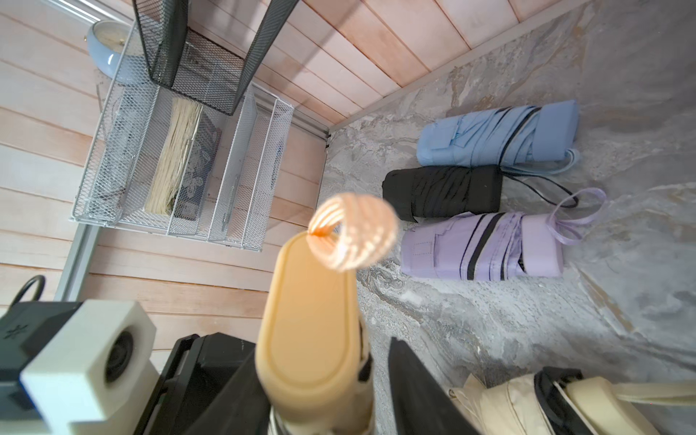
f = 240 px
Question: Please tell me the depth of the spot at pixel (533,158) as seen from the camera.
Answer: 24.1 cm.

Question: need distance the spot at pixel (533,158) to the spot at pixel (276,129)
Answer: 50.3 cm.

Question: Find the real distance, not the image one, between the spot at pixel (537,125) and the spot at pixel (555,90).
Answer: 5.9 cm.

